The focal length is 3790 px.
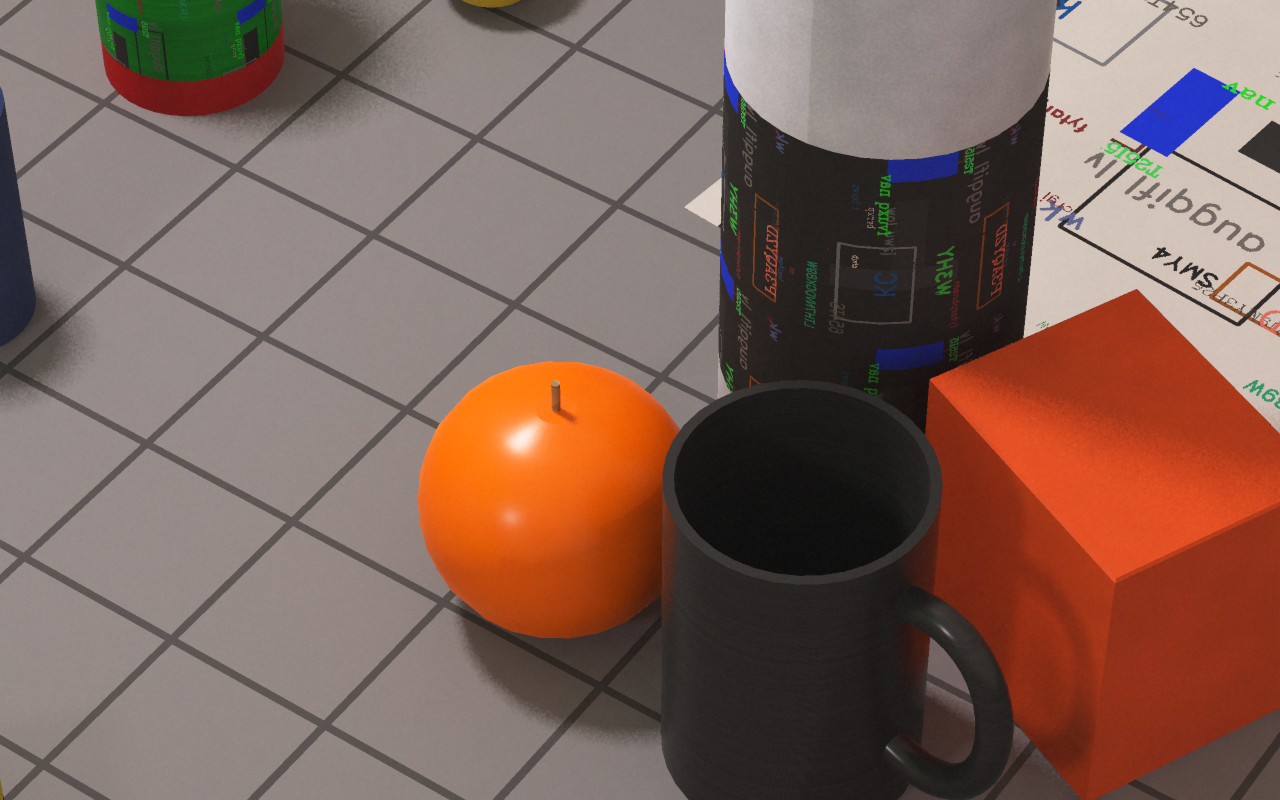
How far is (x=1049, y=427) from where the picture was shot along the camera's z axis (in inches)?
39.82

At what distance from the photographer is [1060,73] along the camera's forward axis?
1.253 meters

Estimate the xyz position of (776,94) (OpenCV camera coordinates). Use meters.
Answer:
(0.036, -0.080, 0.994)

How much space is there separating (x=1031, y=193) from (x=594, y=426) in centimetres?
13.5

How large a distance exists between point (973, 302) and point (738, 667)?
12.9cm

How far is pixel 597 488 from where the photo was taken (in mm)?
1033

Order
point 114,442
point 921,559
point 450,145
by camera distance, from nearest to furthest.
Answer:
point 921,559, point 114,442, point 450,145

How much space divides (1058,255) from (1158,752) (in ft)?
0.679

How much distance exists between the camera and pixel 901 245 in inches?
39.96

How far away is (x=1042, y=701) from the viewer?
103.8 centimetres

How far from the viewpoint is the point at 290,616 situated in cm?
108.8

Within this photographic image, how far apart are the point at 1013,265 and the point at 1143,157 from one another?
192mm

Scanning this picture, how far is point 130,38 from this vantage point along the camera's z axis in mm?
1221

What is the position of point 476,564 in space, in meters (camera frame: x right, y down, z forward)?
(-0.045, 0.045, 1.042)

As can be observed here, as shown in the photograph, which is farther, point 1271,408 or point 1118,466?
point 1271,408

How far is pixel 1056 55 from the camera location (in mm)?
1259

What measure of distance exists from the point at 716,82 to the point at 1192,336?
0.188m

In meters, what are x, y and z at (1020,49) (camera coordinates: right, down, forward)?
(0.099, -0.091, 0.984)

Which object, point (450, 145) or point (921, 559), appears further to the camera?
point (450, 145)

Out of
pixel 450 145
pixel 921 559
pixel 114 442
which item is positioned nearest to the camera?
pixel 921 559

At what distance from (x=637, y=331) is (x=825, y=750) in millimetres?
206

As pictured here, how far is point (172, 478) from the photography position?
3.693 feet
